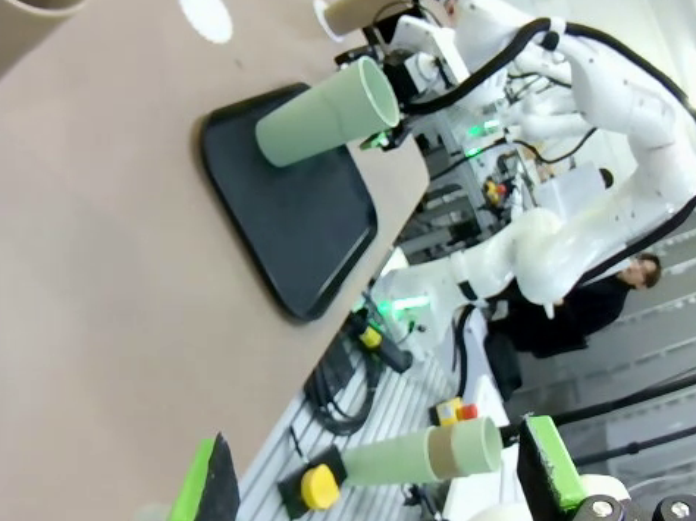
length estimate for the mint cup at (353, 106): 17.4 centimeters
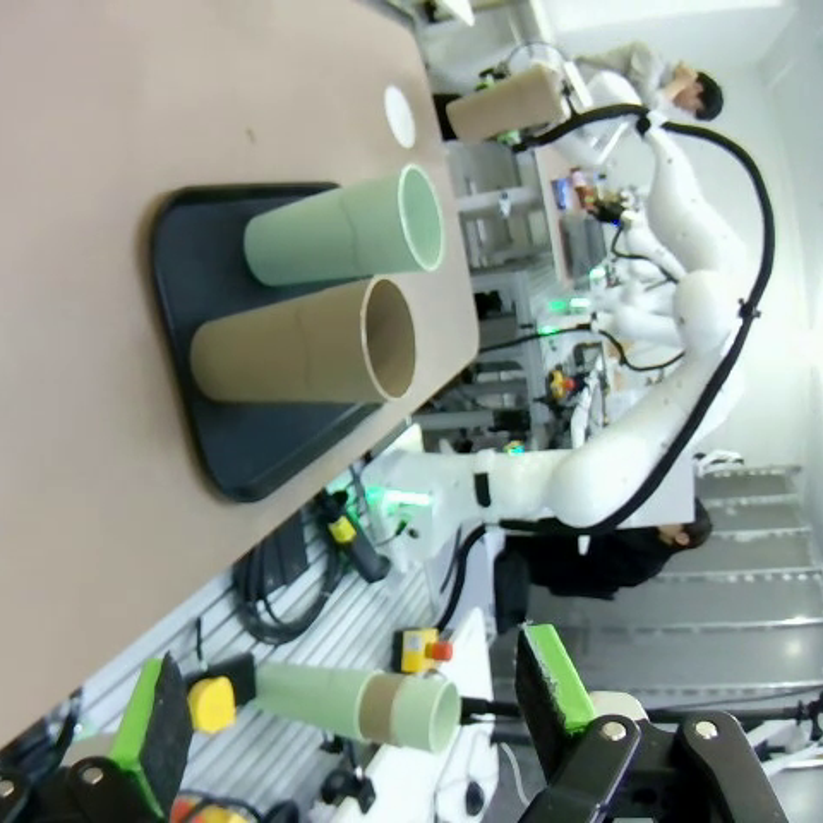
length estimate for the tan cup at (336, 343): 16.6 centimeters
